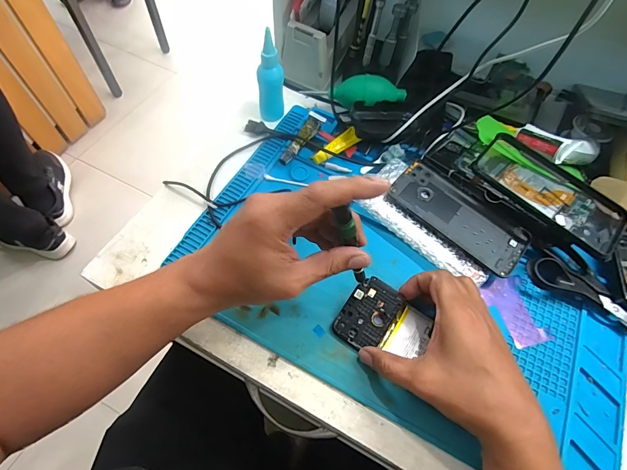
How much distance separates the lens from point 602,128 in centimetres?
48.5

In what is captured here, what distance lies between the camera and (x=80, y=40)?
1277mm

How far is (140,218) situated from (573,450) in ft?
1.654

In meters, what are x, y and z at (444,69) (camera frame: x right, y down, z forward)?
(0.193, -0.244, 0.515)

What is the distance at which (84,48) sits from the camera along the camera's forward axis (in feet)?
4.262

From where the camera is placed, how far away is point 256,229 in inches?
9.80

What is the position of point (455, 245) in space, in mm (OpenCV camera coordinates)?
(161, 12, 398)

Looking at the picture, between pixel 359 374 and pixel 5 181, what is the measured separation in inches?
49.46

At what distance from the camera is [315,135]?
47.2 centimetres

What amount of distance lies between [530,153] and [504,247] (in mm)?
128

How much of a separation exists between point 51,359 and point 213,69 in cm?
189.1

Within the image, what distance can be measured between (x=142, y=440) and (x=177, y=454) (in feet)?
0.182

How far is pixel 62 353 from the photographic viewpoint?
0.890 feet

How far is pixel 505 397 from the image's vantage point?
0.264 metres

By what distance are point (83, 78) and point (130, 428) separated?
1365 mm

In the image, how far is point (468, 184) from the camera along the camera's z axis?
0.428 m

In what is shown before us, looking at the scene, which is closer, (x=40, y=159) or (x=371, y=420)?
(x=371, y=420)

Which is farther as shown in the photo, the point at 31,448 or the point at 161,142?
the point at 161,142

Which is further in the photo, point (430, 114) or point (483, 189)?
point (430, 114)

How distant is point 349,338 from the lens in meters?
0.351

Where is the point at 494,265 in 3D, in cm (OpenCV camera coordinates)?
(20.2, 3.4, 38.9)

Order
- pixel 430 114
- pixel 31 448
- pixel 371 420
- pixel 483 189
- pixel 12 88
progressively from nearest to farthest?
pixel 371 420 < pixel 483 189 < pixel 430 114 < pixel 31 448 < pixel 12 88

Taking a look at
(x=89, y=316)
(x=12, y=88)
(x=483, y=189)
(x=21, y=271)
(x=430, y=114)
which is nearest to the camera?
(x=89, y=316)
